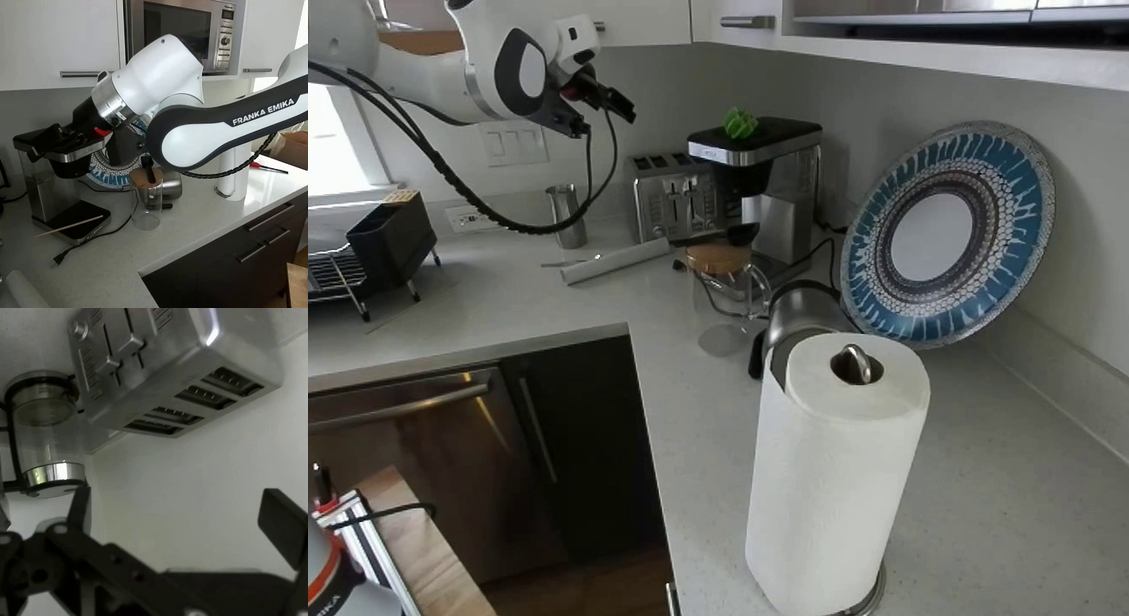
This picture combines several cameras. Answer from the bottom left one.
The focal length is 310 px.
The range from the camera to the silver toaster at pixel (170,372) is 44.0 centimeters.
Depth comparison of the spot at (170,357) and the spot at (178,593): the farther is the spot at (170,357).
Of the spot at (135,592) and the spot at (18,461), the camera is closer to the spot at (135,592).
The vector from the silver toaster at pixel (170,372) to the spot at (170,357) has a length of 2.2 centimeters.
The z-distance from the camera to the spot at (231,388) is 54.6 centimeters.
